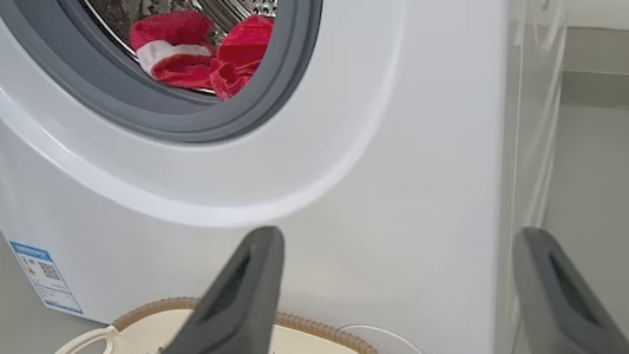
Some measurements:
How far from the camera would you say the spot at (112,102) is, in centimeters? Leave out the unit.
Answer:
54.5
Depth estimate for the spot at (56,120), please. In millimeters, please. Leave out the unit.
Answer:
588
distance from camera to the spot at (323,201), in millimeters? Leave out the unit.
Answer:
462
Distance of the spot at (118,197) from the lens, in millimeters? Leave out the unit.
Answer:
586
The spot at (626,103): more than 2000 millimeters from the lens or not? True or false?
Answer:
False.
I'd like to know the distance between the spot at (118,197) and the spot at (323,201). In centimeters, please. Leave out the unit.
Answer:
23.3
